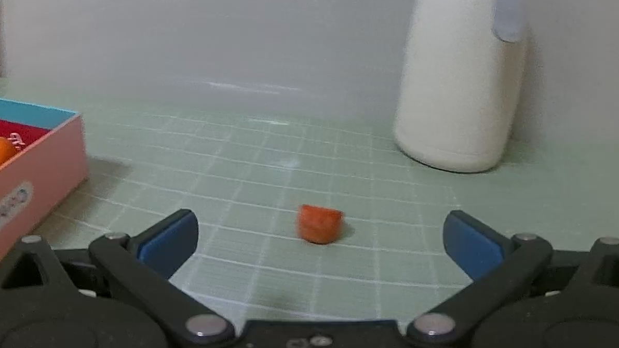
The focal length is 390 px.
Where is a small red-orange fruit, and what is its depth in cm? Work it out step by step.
Location: (320, 223)
Edge pixels: (296, 222), (343, 229)
Size in pixels = sqrt((343 - 296)**2 + (229 - 222)**2) = 48 px
Actual size ~ 3.1 cm
Distance from the camera = focal length * actual size / size in pixels = 390 * 3.1 / 48 = 25.2 cm
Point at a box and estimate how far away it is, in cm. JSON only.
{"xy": [28, 181], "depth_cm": 20.1}
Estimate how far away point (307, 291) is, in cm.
20.9
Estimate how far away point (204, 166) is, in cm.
33.2
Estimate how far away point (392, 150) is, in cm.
41.1
